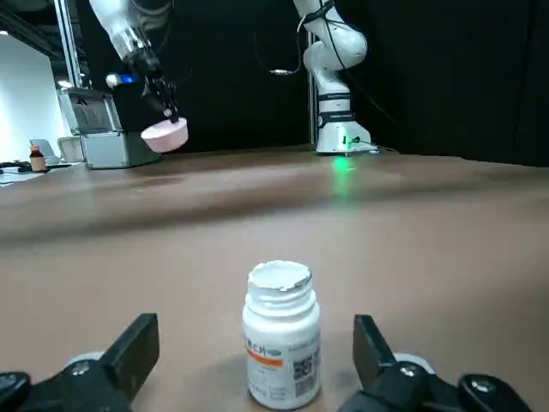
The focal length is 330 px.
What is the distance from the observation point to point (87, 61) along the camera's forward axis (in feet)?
4.951

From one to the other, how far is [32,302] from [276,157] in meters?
1.017

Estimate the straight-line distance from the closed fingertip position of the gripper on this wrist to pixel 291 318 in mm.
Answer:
30

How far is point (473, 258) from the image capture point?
0.275 metres

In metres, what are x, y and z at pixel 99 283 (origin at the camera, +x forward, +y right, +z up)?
(0.268, -0.143, -0.059)

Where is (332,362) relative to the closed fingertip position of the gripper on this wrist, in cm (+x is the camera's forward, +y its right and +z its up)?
(1.0, 3.7, -2.6)

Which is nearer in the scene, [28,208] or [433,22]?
[28,208]

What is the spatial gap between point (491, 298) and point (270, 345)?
165mm

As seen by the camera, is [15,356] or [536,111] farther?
[536,111]

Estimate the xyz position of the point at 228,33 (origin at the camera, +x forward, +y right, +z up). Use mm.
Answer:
(1637, -234, 875)

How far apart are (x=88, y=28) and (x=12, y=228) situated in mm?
1415

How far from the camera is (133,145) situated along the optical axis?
1.166 meters

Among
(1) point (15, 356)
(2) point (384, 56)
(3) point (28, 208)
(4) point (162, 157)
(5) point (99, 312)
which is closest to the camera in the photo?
(1) point (15, 356)

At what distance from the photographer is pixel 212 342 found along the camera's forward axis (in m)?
0.187

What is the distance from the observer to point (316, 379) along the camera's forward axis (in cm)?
14.3

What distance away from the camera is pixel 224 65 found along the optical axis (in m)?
1.671

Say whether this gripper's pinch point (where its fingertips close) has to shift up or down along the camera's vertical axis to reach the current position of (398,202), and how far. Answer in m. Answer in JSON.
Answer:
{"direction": "up", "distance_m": 0.062}

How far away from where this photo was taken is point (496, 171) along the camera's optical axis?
0.679 meters

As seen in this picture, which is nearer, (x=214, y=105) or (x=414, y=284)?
(x=414, y=284)

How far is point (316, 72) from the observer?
1154mm

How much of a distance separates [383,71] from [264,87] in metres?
0.752

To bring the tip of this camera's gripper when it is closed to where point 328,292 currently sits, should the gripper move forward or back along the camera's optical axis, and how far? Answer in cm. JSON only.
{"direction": "forward", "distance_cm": 7.8}

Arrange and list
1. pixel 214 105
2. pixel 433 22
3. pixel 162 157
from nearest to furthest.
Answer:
pixel 433 22 < pixel 162 157 < pixel 214 105

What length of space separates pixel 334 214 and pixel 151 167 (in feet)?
2.798

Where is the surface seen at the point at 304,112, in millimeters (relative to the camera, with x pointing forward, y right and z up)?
(1832, 159, 539)

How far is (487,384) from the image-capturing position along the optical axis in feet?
0.286

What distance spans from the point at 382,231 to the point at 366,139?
910 millimetres
